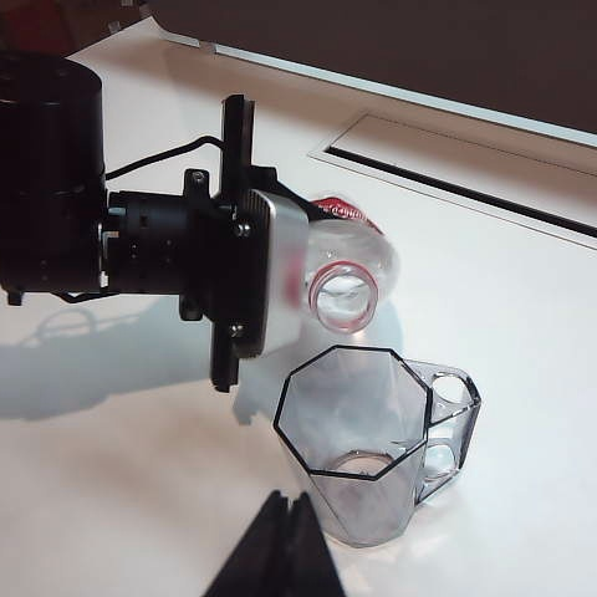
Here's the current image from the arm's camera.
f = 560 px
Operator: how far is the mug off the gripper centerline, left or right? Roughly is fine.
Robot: 0.03m right
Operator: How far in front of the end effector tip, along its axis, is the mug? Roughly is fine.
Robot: 0.20m
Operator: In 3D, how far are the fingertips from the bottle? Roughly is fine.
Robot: 0.19m
